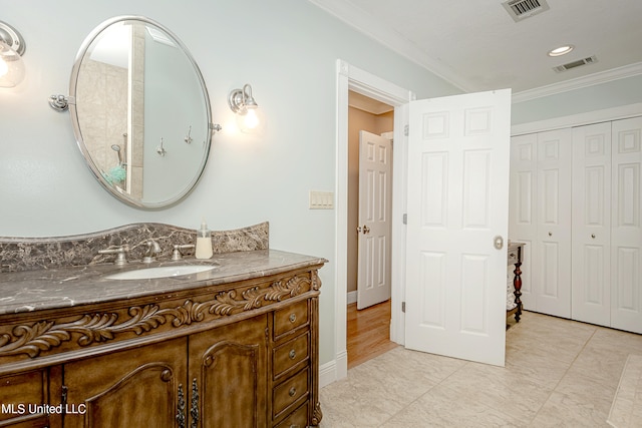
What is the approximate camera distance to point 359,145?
3859 millimetres

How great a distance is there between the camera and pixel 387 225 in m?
4.19

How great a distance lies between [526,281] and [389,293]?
1607 mm

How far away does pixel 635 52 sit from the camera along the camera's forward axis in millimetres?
2840

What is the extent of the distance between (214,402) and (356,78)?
2.16m

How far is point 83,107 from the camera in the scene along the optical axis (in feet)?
4.13

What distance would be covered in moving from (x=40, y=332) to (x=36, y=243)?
0.55m

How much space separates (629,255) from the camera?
10.1 feet

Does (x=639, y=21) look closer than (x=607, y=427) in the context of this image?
No

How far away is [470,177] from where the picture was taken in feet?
8.25

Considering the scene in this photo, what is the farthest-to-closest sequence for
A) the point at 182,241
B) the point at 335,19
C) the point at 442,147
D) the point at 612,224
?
the point at 612,224, the point at 442,147, the point at 335,19, the point at 182,241

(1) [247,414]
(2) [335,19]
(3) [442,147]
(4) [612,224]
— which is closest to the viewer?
(1) [247,414]

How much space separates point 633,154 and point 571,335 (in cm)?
183

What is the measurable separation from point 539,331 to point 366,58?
9.85 ft

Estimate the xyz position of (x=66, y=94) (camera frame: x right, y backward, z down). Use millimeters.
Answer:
(-983, -1227, -462)

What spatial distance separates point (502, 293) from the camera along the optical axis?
7.90ft

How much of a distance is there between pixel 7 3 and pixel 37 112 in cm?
37

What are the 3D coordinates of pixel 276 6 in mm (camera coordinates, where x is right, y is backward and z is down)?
(-263, -1872, -1225)

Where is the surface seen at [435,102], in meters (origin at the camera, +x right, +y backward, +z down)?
(0.95, -2.62, -0.92)

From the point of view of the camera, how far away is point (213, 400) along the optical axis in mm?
1097

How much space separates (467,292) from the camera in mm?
2521

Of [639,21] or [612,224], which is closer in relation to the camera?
[639,21]
